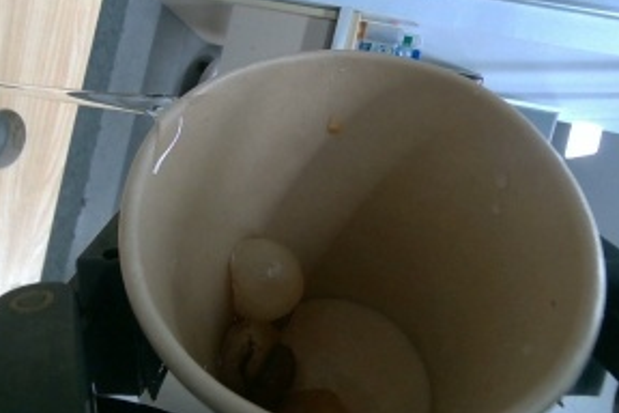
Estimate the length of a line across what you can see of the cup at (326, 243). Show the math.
Actual size ≈ 7.0 cm
Opposite edges: (119, 243), (598, 243)
Size in pixels = 598 − 119 = 479 px
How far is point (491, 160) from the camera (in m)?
0.089
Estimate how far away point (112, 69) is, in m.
1.496
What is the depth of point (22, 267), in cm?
43.6
